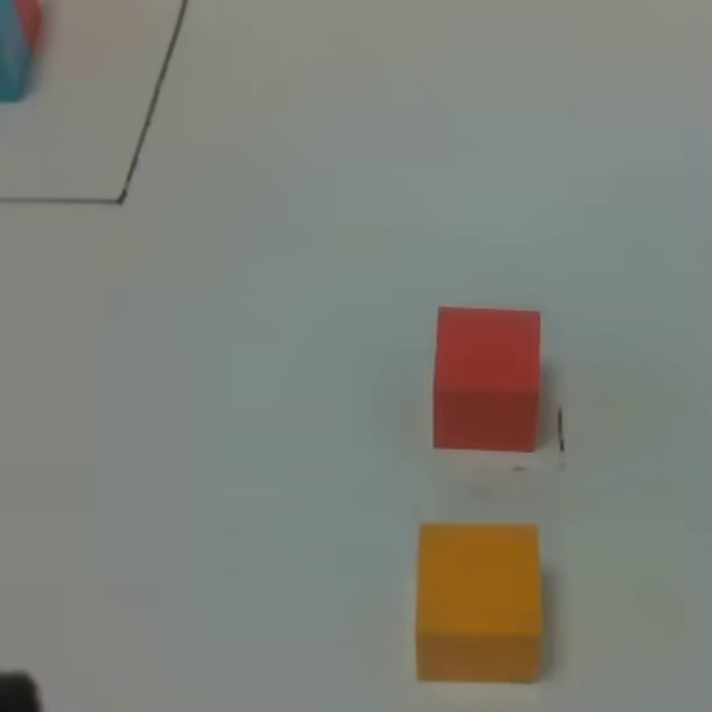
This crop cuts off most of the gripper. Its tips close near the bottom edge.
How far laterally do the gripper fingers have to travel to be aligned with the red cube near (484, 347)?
1.8 centimeters right

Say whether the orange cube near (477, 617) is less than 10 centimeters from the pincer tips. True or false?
False

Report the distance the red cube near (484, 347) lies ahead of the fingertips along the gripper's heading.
~30.0 centimeters

